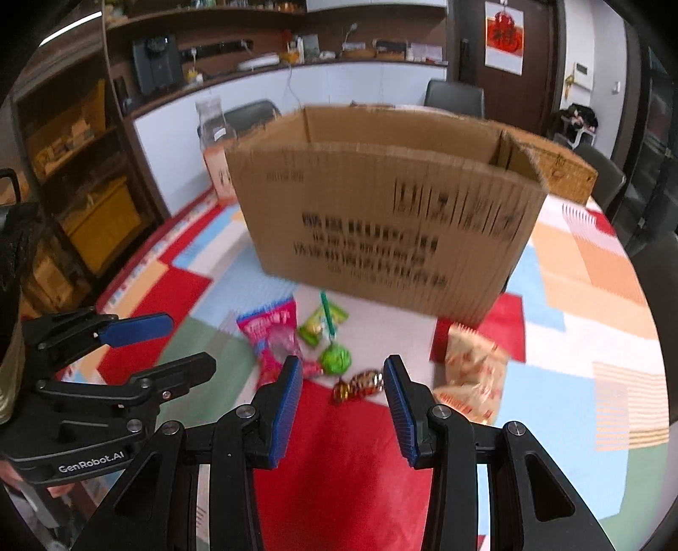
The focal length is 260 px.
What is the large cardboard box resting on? It is resting on a table with a colourful patchwork-patterned cover.
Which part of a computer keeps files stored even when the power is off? The storage drive
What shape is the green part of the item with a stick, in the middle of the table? It is round, like a ball.
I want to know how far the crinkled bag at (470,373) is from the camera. around 0.163 m
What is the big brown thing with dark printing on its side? A cardboard box
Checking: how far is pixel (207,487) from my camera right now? around 0.144 m
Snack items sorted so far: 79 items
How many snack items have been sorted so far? 79 items
